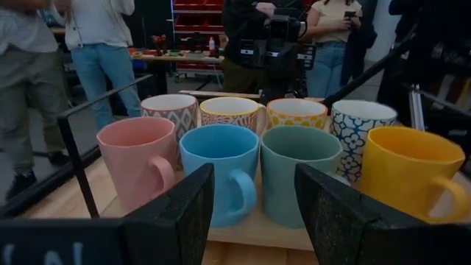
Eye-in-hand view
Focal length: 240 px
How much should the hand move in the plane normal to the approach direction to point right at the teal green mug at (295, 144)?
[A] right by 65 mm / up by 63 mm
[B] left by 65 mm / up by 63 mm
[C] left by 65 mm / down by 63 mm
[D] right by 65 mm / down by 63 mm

D

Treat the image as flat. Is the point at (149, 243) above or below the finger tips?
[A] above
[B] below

B

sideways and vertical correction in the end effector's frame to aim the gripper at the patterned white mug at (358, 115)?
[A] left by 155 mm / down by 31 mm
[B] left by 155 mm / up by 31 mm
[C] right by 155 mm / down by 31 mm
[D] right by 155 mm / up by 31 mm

C

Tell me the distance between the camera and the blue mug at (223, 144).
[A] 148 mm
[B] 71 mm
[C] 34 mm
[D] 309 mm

D

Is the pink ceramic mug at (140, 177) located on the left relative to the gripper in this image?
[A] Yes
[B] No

A

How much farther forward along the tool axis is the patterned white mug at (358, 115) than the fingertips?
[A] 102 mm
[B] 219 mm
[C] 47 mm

B

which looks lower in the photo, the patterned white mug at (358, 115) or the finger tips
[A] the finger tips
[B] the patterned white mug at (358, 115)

A

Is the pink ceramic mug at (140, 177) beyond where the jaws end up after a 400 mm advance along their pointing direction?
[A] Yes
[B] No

B

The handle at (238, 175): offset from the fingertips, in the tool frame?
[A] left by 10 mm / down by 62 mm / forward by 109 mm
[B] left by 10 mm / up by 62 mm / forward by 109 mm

A

